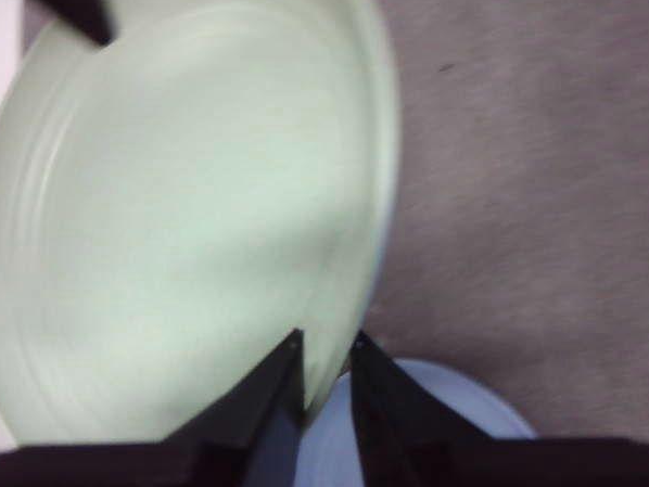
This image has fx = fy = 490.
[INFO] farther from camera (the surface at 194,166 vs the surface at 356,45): The surface at 194,166
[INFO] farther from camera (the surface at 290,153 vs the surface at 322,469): The surface at 322,469
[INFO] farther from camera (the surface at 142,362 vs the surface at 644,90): The surface at 644,90
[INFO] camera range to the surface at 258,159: 18.3 cm
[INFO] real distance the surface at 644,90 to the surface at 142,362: 29.1 cm
